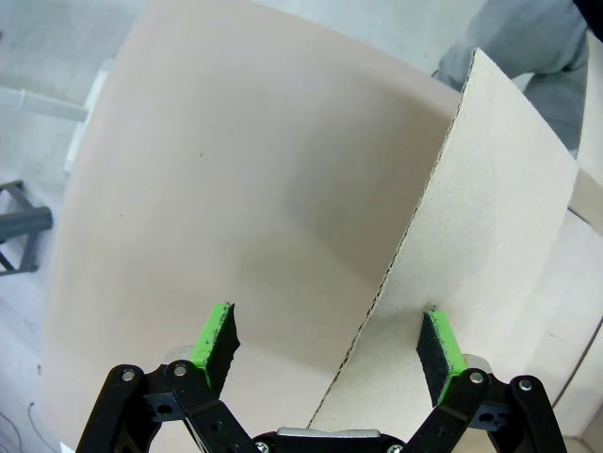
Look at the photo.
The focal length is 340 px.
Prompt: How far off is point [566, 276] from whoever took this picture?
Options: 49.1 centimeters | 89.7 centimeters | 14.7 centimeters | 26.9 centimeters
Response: 26.9 centimeters

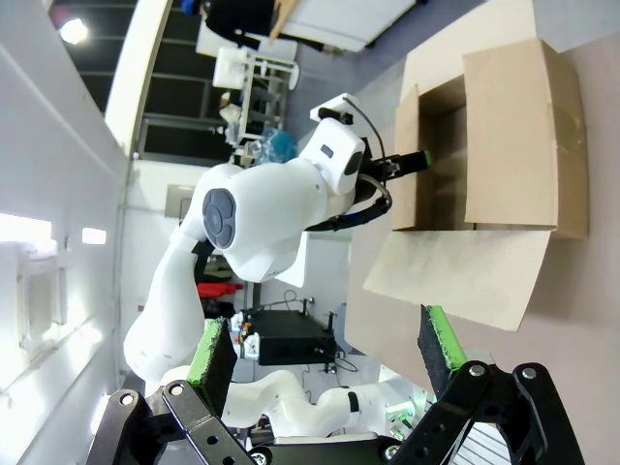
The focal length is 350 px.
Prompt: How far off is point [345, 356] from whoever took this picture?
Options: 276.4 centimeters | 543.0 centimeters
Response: 276.4 centimeters

